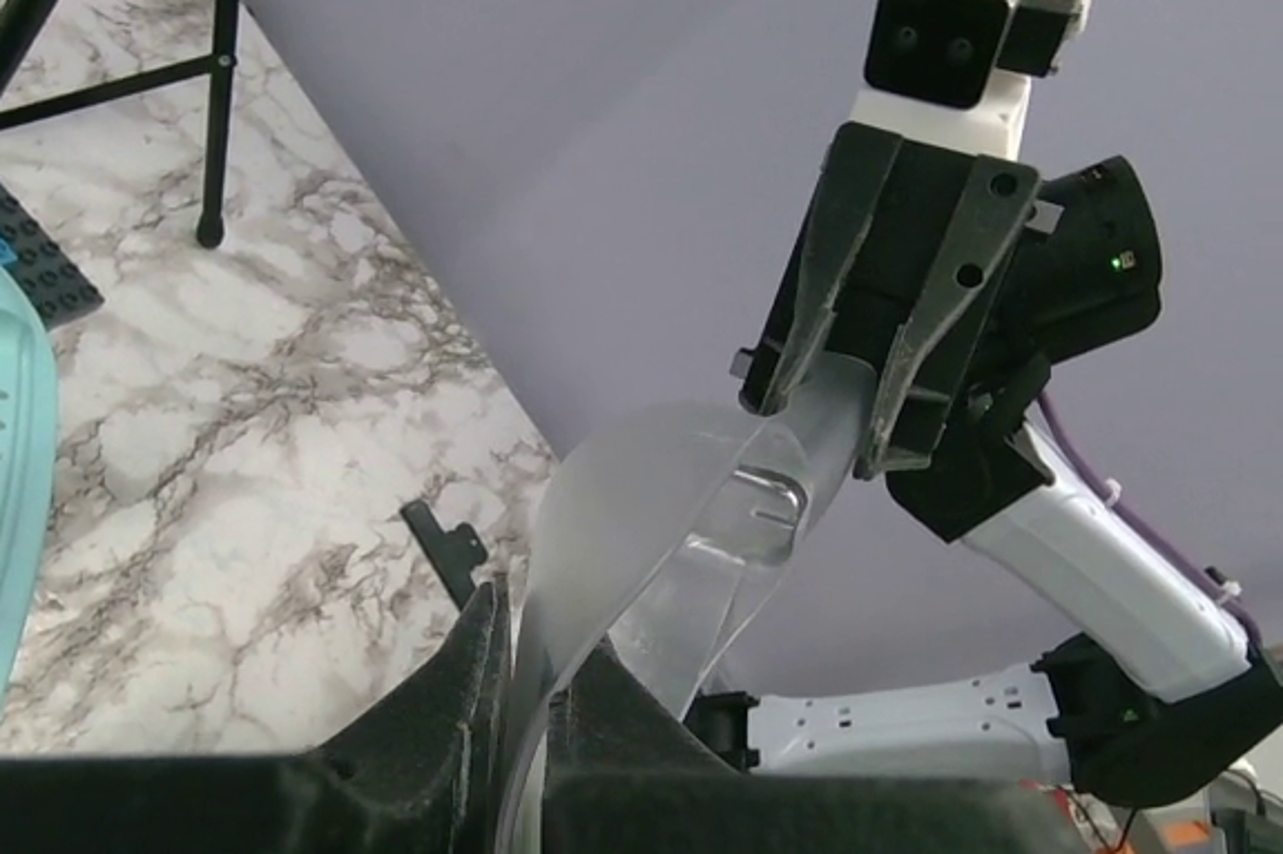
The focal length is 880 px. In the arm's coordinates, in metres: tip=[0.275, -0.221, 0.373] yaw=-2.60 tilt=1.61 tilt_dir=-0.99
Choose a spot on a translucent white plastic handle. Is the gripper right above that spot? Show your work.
Translucent white plastic handle: pixel (637, 509)
Where the gripper would land: (537, 606)
Gap right in the picture ≈ -0.003 m
Gap up in the picture ≈ 0.004 m
Picture right, in the arm's axes = (cos(yaw), sin(yaw)) = (cos(-2.60), sin(-2.60)) = (-0.857, -0.516)
Picture up, in the arm's axes = (-sin(yaw), cos(yaw)) = (0.516, -0.857)
Move = gap right · picture right + gap up · picture up = -0.003 · (-0.857, -0.516) + 0.004 · (0.516, -0.857) = (0.005, -0.002) m
New position = tip + move = (0.275, -0.221) + (0.005, -0.002) = (0.280, -0.223) m
Distance to move = √(0.005² + (-0.002)²) = 0.005 m
Lined up (within 0.02 m)? 0.005 < 0.02, so yes
